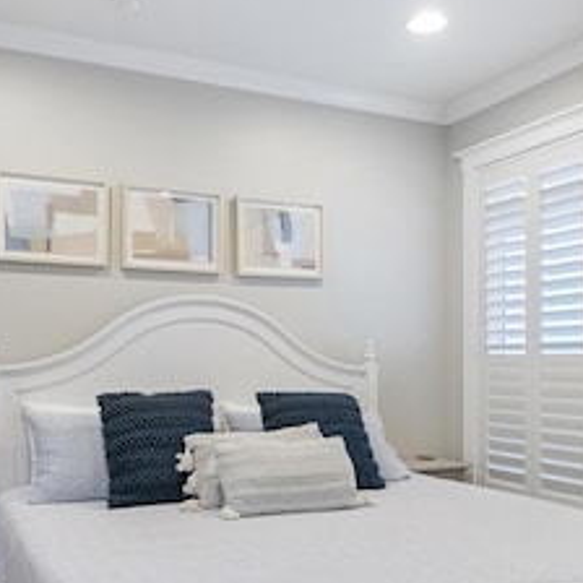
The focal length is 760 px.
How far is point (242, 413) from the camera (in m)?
3.277
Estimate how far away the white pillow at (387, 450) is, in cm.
337.2
